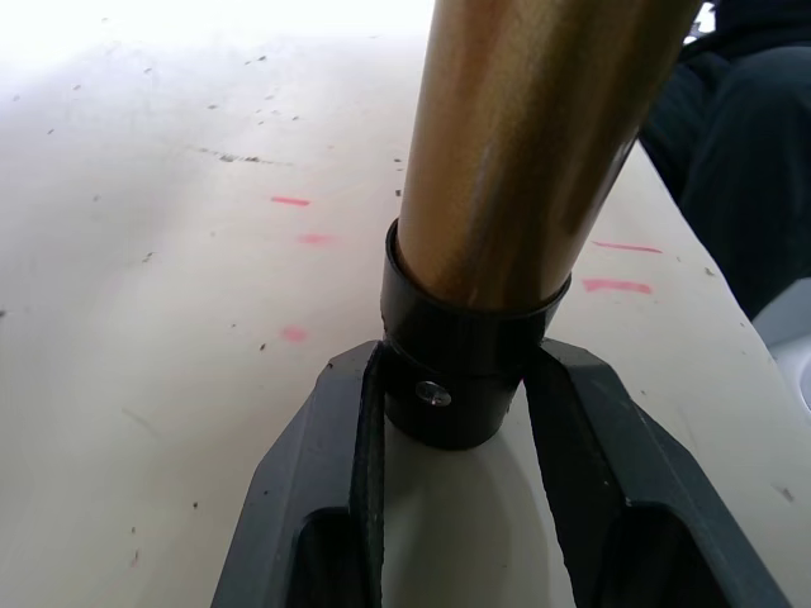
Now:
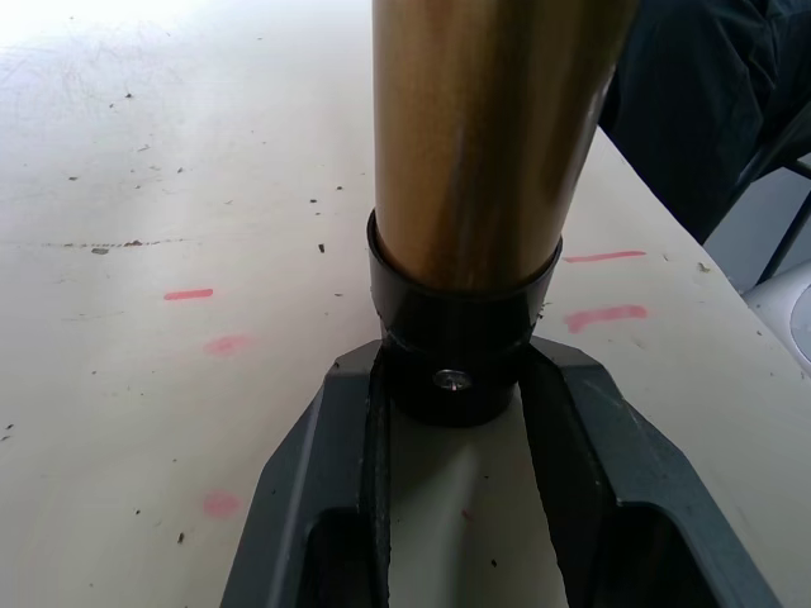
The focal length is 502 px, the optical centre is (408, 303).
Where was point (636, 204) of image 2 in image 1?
[665, 218]
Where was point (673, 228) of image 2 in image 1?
[692, 241]
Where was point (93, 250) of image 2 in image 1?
[221, 157]
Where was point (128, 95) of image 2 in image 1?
[263, 57]
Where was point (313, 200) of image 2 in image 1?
[397, 160]
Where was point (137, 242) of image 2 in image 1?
[256, 159]
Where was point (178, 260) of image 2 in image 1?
[285, 177]
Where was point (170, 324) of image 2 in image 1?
[274, 217]
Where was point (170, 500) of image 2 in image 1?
[259, 321]
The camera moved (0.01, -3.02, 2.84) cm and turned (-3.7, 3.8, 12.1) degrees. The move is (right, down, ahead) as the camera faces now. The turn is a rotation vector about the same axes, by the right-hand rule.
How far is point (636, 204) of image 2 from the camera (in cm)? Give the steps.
Match in image 1: (665, 218)
Lens distortion: small
Without the rotation = (665, 218) rotated by (3.7, -3.8, -12.1) degrees = (602, 139)
Shift in y = 139 - 204 = -65 px
Pixels from centre = 139 - 303 = -164 px
Depth = (focal length * move down - pixels from centre * move ahead) / shift = (502 * (-3.02) - (-164) * 2.84) / (-65) = (-1516.04 - (-465.76)) / (-65) = -1050.28 / (-65) = 16.2 cm
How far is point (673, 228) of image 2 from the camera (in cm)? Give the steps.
Match in image 1: (692, 241)
Lens distortion: small
Without the rotation = (692, 241) rotated by (3.7, -3.8, -12.1) degrees = (631, 157)
Shift in y = 157 - 228 = -71 px
Pixels from centre = 157 - 303 = -146 px
Depth = (focal length * move down - pixels from centre * move ahead) / shift = (502 * (-3.02) - (-146) * 2.84) / (-71) = (-1516.04 - (-414.64)) / (-71) = -1101.4 / (-71) = 15.5 cm
